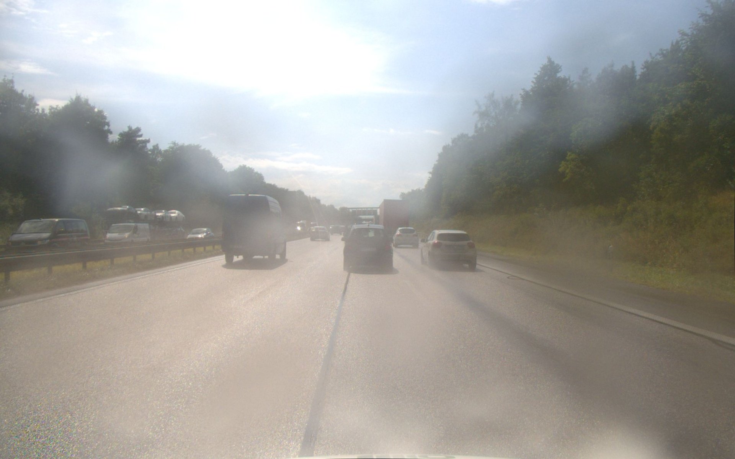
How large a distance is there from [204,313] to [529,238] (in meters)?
35.7

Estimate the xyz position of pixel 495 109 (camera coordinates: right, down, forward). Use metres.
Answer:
(13.55, -12.28, 68.38)

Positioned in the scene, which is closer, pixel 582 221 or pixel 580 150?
pixel 582 221

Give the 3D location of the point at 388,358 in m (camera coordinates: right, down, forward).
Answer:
(0.18, 1.48, 7.20)

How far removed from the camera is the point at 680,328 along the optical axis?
384 inches

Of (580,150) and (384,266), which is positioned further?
(580,150)

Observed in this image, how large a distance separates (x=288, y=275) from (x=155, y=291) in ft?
17.8

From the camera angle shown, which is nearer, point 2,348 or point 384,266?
point 2,348

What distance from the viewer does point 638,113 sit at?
137ft

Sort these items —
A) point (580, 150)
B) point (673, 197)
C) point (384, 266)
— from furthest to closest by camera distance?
point (580, 150)
point (673, 197)
point (384, 266)

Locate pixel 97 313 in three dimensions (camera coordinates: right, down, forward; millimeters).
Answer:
(-4769, 1452, 10687)

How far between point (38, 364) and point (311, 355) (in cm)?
305

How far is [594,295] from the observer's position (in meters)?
14.5

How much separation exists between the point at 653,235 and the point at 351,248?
1398 cm

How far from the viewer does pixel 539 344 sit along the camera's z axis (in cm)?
824

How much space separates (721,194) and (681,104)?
744 centimetres

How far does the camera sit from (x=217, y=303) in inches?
487

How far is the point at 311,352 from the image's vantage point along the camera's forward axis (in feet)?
25.1

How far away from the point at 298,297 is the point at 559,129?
138 feet

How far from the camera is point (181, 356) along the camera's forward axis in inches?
287

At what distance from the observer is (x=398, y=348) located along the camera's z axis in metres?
7.86

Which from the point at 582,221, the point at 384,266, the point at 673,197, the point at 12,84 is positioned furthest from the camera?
the point at 12,84

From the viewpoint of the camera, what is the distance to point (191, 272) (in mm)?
19715
